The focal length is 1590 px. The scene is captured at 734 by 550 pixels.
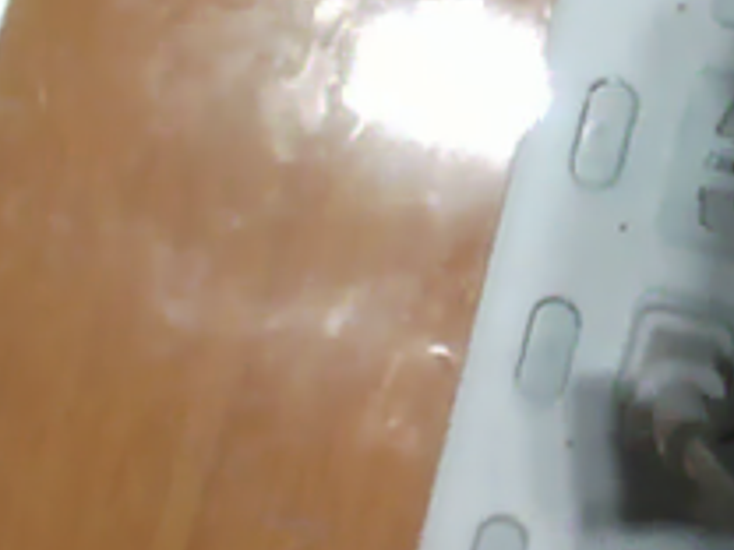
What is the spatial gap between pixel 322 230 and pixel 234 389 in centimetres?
3.7

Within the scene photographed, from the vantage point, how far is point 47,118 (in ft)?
1.116

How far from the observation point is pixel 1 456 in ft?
1.148

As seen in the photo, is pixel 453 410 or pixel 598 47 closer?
pixel 598 47

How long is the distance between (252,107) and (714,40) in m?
0.098

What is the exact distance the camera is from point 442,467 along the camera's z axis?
0.308 m

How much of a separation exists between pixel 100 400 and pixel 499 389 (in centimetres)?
8.9

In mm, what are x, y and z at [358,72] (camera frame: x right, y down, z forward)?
(-2, -41, 330)

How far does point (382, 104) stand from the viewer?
330 mm

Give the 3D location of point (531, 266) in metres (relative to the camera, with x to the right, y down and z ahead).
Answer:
(0.030, -0.001, 0.299)

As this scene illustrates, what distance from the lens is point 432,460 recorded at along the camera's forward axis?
0.337 m

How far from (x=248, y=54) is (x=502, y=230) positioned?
69 mm

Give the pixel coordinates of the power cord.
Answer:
(728, 491)

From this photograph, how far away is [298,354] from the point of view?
33.9cm

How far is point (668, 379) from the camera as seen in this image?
0.297m

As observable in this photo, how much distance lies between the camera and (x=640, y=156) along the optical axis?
29.3cm

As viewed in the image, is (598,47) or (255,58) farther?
(255,58)

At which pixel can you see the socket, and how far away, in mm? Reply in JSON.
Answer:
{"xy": [725, 51], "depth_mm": 288}

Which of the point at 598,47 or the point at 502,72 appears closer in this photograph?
the point at 598,47
